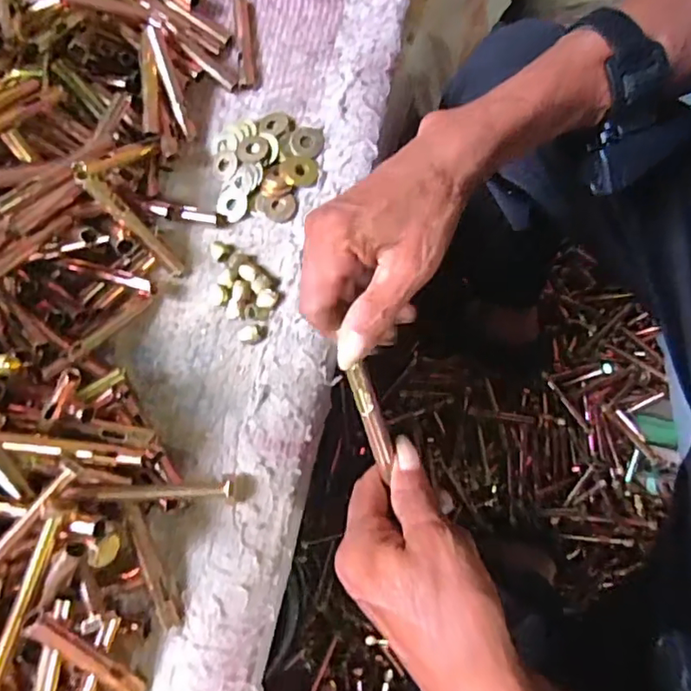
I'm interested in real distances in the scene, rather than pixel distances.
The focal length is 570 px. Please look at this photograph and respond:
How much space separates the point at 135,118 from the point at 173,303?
144 mm

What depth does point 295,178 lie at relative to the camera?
1.371 ft

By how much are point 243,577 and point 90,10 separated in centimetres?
40.9

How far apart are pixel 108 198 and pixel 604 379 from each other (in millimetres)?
709

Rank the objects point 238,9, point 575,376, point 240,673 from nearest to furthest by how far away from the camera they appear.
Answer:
point 240,673 < point 238,9 < point 575,376

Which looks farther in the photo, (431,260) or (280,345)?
(280,345)

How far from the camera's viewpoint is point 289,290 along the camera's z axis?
404 millimetres

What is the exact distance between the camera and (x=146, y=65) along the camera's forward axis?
16.83 inches

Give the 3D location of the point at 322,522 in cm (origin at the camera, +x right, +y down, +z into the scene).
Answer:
(-2.9, 24.2, 81.5)

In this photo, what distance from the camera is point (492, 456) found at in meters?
0.792

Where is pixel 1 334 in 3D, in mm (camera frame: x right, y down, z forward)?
(-209, -8, 369)

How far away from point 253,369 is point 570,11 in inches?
37.42

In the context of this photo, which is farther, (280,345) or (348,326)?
(280,345)

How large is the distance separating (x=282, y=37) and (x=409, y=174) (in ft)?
0.776

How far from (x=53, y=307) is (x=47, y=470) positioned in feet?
0.370

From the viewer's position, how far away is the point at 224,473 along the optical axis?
1.253 feet

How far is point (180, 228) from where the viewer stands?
0.429 m

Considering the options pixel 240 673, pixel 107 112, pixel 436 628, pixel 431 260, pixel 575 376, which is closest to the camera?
pixel 436 628

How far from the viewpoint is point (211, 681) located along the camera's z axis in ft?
1.165

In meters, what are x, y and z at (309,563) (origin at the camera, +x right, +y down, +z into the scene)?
(-0.046, 0.293, 0.807)

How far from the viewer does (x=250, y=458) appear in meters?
0.381

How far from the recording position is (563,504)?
0.794 meters

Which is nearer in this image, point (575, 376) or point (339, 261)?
point (339, 261)
